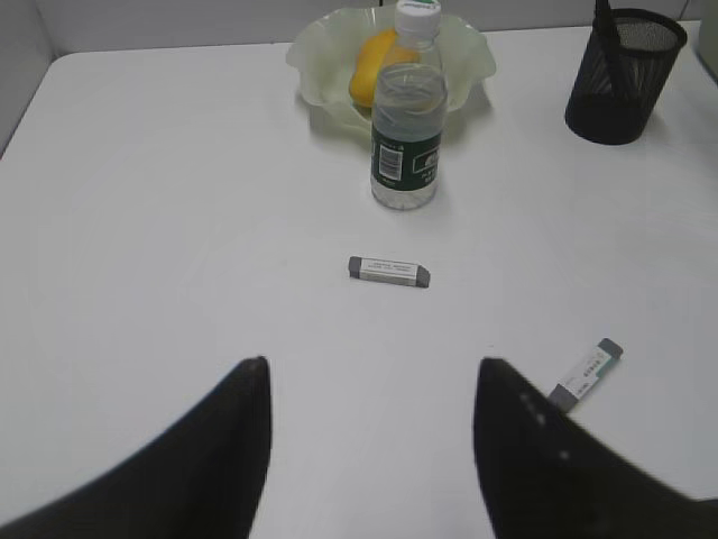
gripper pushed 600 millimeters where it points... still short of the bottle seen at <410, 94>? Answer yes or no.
no
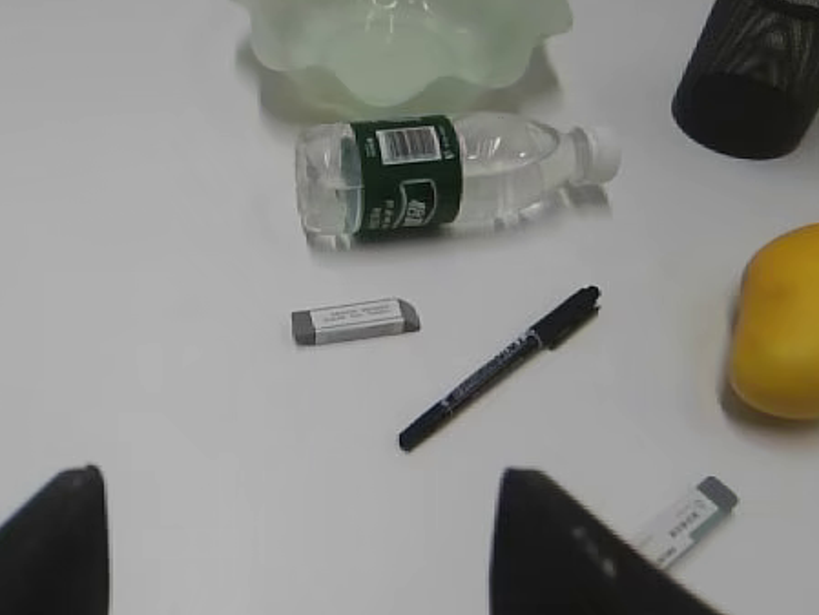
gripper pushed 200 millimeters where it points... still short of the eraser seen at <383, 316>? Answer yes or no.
yes
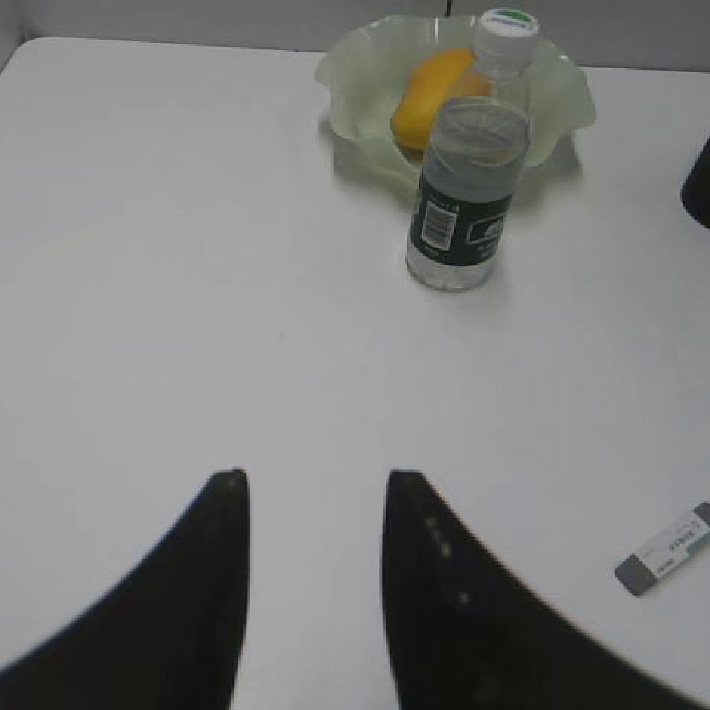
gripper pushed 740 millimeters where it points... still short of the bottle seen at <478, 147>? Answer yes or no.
no
